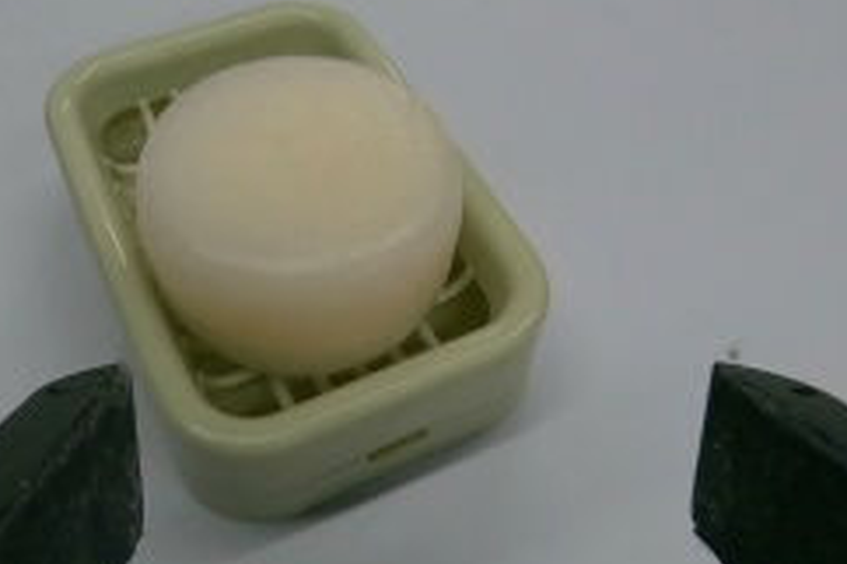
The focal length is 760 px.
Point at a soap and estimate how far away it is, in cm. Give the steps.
Position in the image: (295, 208)
Edge pixels: (138, 217), (460, 217)
Apparent size = 460 - 138 = 322 px
Real size ≈ 6.3 cm
Distance from the camera = focal length * real size / apparent size = 760 * 6.3 / 322 = 14.9 cm
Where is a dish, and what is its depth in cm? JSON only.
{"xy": [365, 446], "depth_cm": 15.3}
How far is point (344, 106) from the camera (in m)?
0.154
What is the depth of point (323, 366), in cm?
15.0
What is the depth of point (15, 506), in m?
0.069
